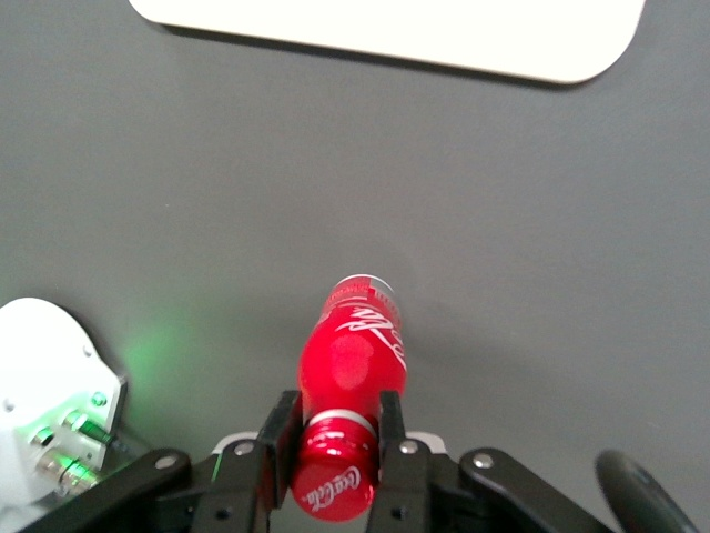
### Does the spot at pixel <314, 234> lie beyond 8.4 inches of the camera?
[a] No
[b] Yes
[b] Yes

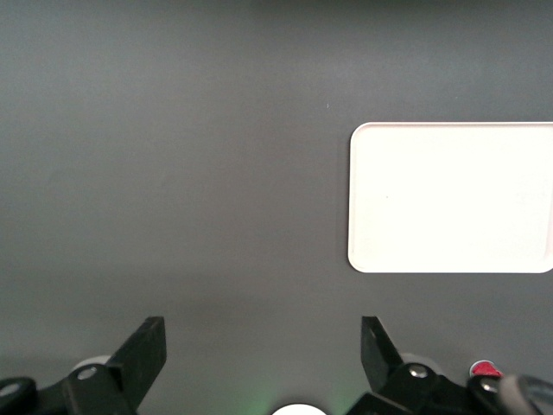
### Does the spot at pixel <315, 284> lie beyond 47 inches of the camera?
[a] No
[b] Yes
[a] No

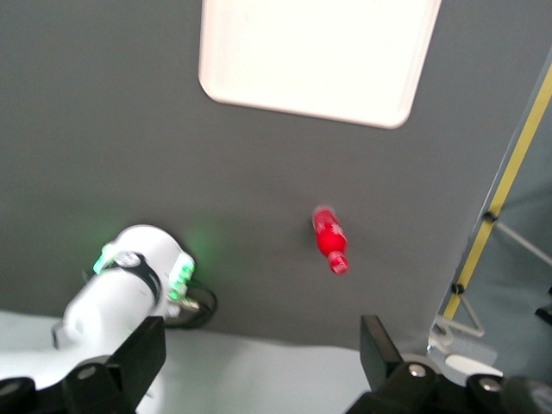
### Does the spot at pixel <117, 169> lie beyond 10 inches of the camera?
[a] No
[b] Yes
[b] Yes

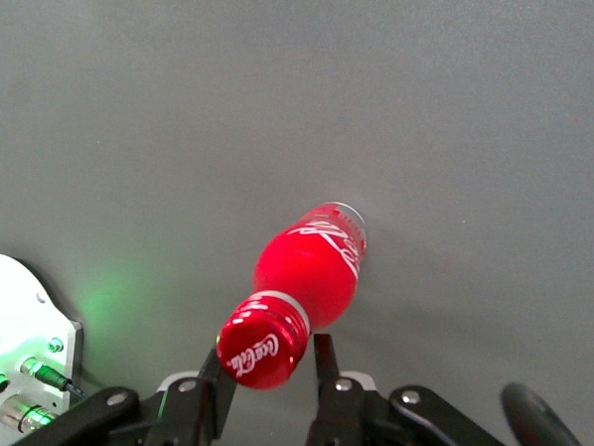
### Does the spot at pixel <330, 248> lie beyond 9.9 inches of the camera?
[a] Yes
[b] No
[b] No

